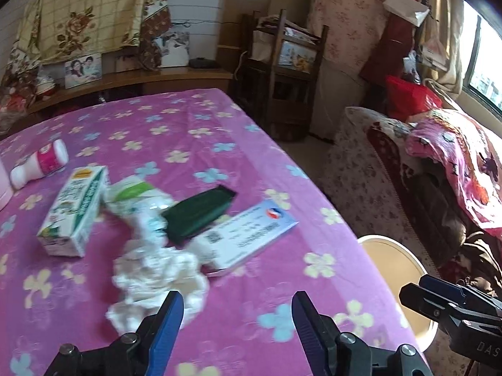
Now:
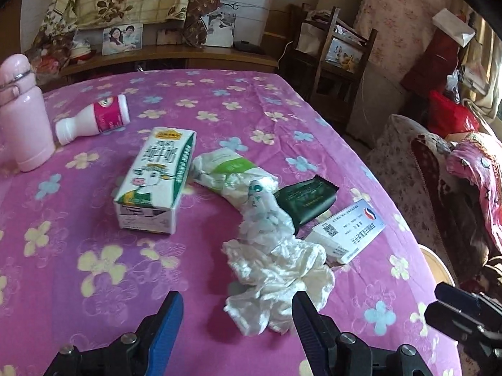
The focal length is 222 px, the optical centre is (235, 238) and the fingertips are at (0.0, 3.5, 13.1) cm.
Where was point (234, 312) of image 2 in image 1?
[113, 317]
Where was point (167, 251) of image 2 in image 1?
[79, 270]
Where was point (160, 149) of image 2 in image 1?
[72, 189]
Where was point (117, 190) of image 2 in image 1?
[40, 227]
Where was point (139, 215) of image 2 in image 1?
[55, 244]
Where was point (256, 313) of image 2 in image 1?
[128, 317]
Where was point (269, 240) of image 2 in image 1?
[140, 255]
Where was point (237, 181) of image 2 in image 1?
[132, 205]
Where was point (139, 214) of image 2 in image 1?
[55, 243]
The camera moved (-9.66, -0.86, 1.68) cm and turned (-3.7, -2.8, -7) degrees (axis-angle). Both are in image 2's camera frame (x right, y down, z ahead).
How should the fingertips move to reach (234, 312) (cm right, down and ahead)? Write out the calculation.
In image 1: (113, 317)
Lens distortion: too large to triangulate
Estimated depth ~ 14.0 cm
Right of the camera = (x - centre x) * depth / focal length = (234 - 235) * 14.0 / 222 = -0.1 cm
Down from the camera = (y - centre y) * depth / focal length = (312 - 238) * 14.0 / 222 = 4.7 cm
From the fingertips = (right, down, depth) - fingertips = (-0.1, 4.7, 14.0) - (0.0, 3.5, 13.1) = (-0.1, 1.2, 0.9) cm
Between the fingers? maybe
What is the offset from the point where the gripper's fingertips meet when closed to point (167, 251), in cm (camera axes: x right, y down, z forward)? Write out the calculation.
In image 1: (79, 270)
Lens distortion: too large to triangulate
Estimated depth ~ 17.3 cm
Right of the camera ~ -5.5 cm
Down from the camera ~ 1.0 cm
From the fingertips = (right, down, depth) - fingertips = (-5.5, 1.0, 17.3) - (0.0, 3.5, 13.1) = (-5.5, -2.5, 4.2) cm
Between the fingers? no
